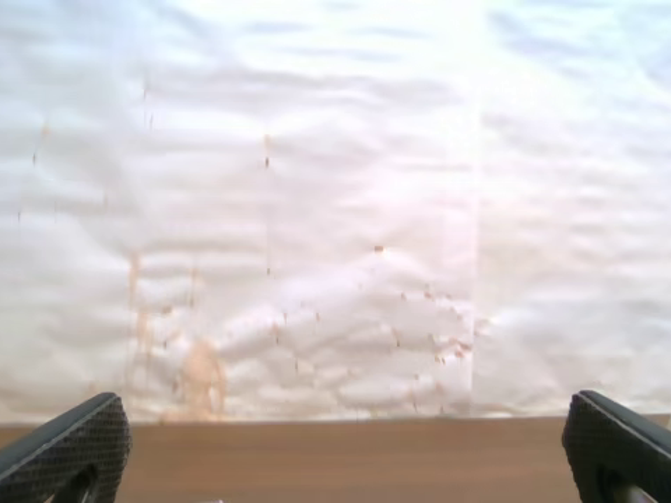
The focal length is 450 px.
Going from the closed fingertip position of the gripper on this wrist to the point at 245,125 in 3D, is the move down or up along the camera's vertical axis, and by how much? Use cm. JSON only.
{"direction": "up", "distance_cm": 20.6}

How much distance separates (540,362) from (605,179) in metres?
0.288

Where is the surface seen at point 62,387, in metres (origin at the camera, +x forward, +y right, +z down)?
(0.611, -0.371, 0.185)

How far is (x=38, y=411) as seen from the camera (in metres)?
0.611

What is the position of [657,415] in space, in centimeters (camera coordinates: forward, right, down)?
(68.6, 49.4, 25.2)

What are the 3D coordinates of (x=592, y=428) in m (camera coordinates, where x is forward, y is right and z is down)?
(0.082, 0.047, 0.032)

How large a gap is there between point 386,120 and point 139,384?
49.9 centimetres

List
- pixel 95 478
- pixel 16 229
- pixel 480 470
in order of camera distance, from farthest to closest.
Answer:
1. pixel 16 229
2. pixel 480 470
3. pixel 95 478

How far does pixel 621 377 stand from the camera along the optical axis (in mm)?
689

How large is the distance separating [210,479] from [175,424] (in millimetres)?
143

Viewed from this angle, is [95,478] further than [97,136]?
No

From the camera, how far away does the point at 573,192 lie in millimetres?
663

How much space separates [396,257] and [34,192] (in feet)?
1.607

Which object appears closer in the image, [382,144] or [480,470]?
[480,470]

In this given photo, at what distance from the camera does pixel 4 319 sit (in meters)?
0.596

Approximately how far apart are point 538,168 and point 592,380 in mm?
333

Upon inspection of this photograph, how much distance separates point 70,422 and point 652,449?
98 millimetres

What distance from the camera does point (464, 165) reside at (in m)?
0.643

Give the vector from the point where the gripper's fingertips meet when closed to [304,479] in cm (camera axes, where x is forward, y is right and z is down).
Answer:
(41.7, -3.6, 22.4)

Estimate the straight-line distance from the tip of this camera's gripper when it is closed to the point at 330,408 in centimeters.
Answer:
58.4

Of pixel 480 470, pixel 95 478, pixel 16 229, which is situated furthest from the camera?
pixel 16 229

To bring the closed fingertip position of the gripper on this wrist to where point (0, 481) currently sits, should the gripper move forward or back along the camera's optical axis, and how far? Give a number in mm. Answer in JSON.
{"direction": "back", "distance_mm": 30}

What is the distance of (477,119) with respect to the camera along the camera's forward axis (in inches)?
25.21

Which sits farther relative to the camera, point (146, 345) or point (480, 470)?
point (146, 345)

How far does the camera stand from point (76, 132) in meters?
0.587

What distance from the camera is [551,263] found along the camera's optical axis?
0.666m

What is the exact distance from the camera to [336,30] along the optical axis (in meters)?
0.612
